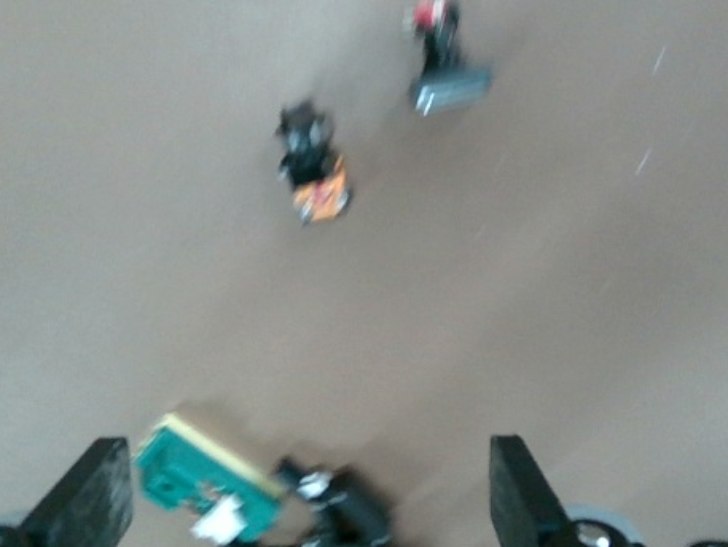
Left/right offset of the switch located at <191, 472> with respect to the end effector? Reply in plain English. Laterally, the switch located at <191, 472> lies away from the gripper tips by 110 millimetres left.
How far to go forward till I'm level with the switch located at <191, 472>? Reply in plain English. To be level with the switch located at <191, 472>, the gripper must still advance 297 millimetres.
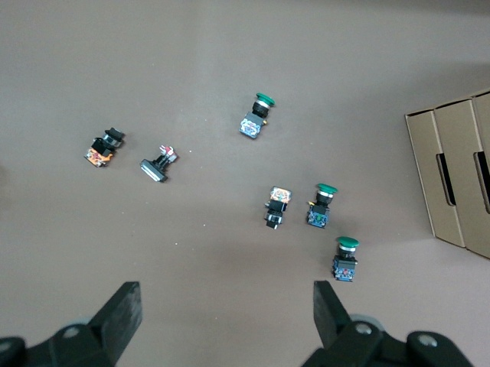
Left/right offset of the green-capped buttons located at <320, 206> with respect to the end effector? Reply in plain English. Laterally, the green-capped buttons located at <320, 206> lies away from the gripper tips by 151 millimetres right.
How far to go forward till I'm level with the green-capped buttons located at <320, 206>? Reply in plain English. To be level with the green-capped buttons located at <320, 206>, the gripper must still advance 383 millimetres.
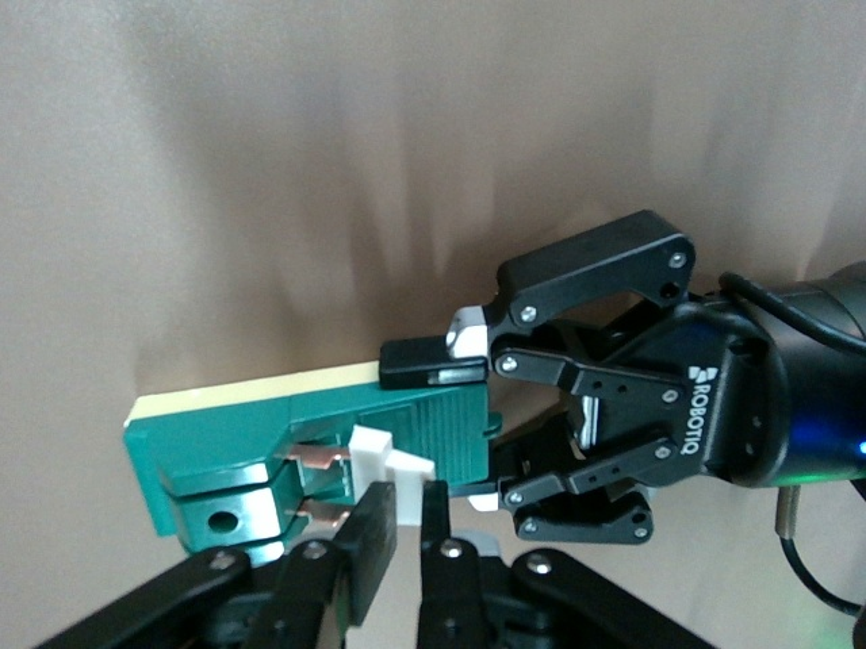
Left/right offset of the small white lever located at <389, 459> with respect to the end effector? Reply in plain English. Laterally, the small white lever located at <389, 459> lies away from the gripper tips by 3 millimetres left.
